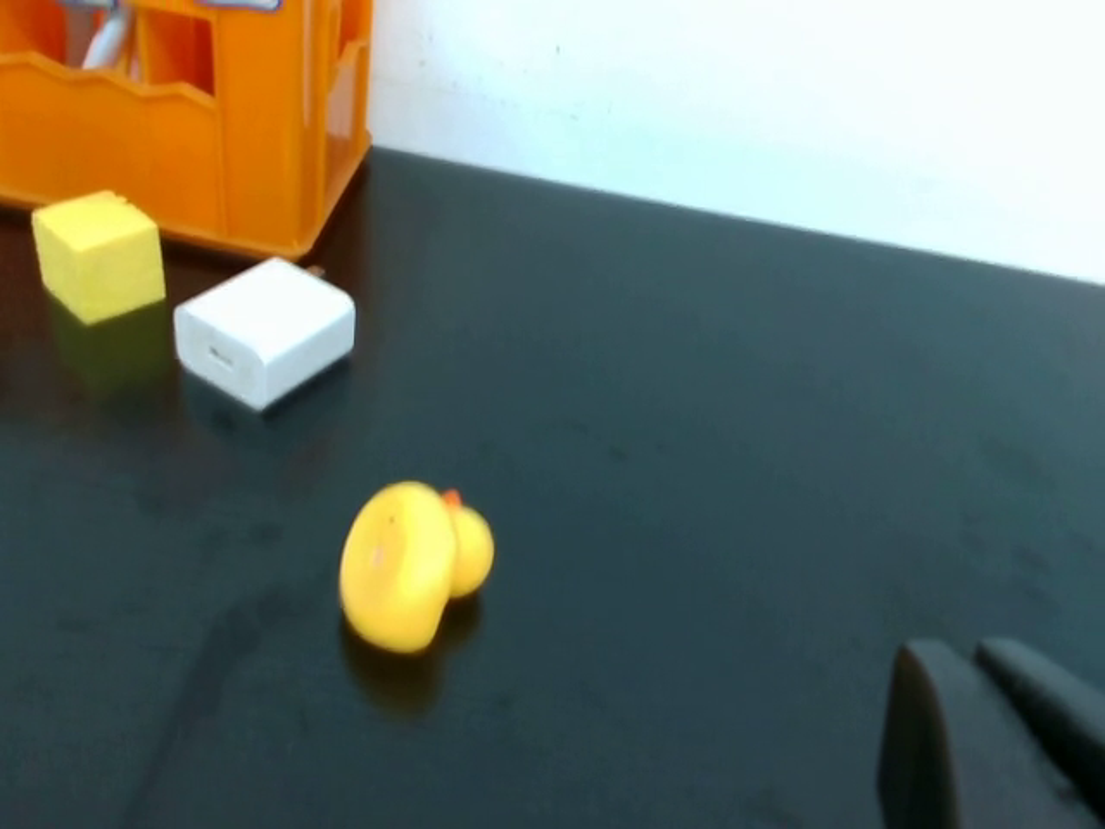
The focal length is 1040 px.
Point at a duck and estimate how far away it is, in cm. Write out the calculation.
Position in the image: (410, 562)
Endpoints: (350, 627), (463, 499)
Apparent size = sqrt((463 - 350)^2 + (627 - 499)^2) = 171 px
Actual size: about 5.8 cm
Distance from the camera = focal length * actual size / apparent size = 1040 * 5.8 / 171 = 35.3 cm
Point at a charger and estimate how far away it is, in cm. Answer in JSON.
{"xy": [261, 329], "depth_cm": 41.3}
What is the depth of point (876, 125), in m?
0.573
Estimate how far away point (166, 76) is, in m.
0.454
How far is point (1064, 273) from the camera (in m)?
0.625
